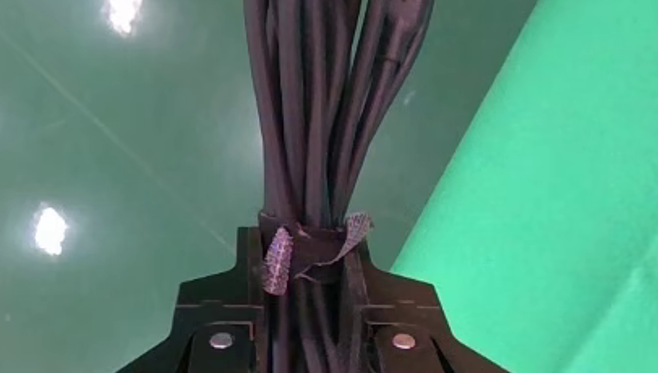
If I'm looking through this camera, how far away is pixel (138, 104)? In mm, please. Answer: Its depth is about 573 mm.
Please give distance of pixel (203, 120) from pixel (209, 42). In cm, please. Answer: Estimated: 5.7 cm.
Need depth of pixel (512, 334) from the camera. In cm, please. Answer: Close to 39.9 cm.
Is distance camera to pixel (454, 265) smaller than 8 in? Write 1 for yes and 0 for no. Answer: 0
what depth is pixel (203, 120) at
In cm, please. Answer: Approximately 52.6 cm.
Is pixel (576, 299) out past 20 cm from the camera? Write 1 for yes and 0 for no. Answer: 1
